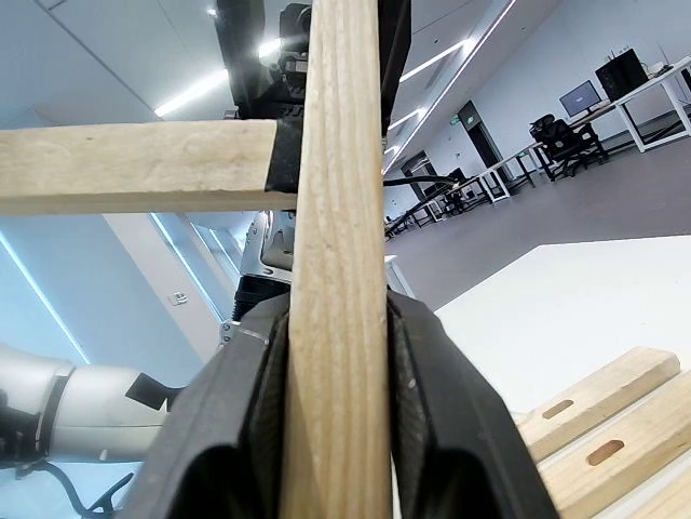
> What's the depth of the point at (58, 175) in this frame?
Estimated at 10.8 cm.
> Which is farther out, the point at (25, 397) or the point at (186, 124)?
The point at (25, 397) is the farther one.
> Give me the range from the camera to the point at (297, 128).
It's roughly 11.1 cm from the lens.
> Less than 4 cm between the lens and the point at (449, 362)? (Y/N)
N
